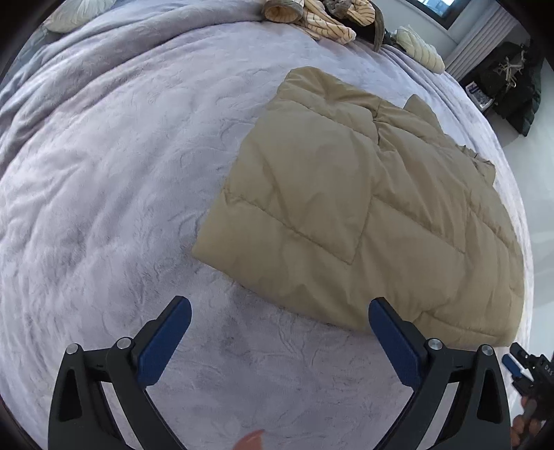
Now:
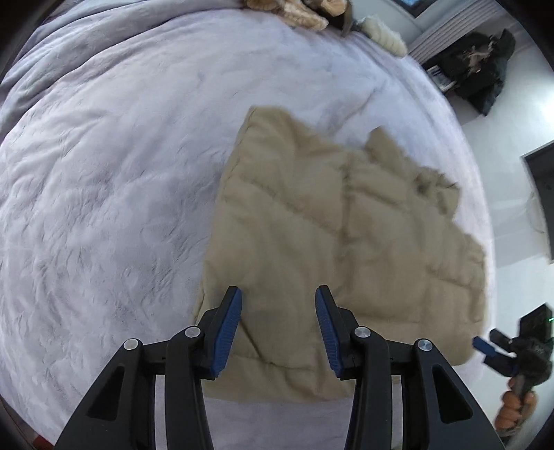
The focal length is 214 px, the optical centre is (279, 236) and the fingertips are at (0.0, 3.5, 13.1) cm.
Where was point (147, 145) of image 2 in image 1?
[116, 202]
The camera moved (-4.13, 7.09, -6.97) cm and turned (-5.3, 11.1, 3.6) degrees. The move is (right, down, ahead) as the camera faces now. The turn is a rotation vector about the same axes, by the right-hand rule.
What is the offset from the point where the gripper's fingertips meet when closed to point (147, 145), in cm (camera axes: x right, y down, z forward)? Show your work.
Match in image 1: (116, 202)
Lens distortion: too large to triangulate
Estimated depth ≈ 20.1 cm
Right of the camera ≈ -15.5 cm
Down from the camera ≈ -10.7 cm
Offset = (right, down, depth) - fingertips = (-15.5, -10.7, 20.1) - (0.0, 3.5, 13.1) = (-15.5, -14.2, 7.0) cm
Would the fingertips close on that exact spot? no
